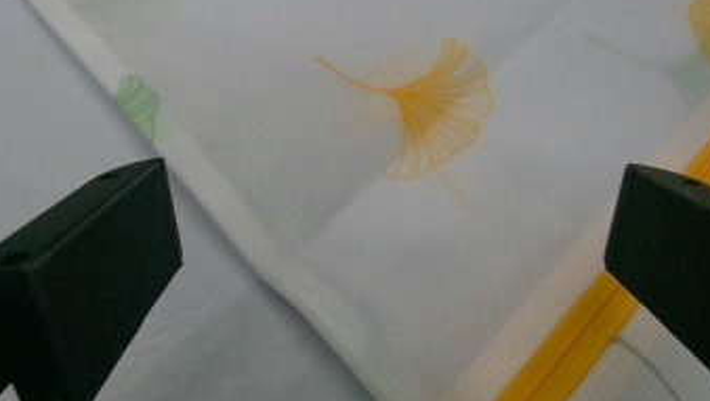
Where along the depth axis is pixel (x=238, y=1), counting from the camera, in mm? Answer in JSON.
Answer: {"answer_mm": 179}
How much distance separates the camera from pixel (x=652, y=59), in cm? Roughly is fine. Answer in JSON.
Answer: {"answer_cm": 16}
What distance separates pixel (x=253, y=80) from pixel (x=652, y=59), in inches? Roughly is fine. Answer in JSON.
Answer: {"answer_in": 6}
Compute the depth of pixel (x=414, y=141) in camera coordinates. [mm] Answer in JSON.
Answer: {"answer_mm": 151}
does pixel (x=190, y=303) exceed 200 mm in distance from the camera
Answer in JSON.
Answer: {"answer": false}
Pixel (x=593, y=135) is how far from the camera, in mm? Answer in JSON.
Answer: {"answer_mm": 151}
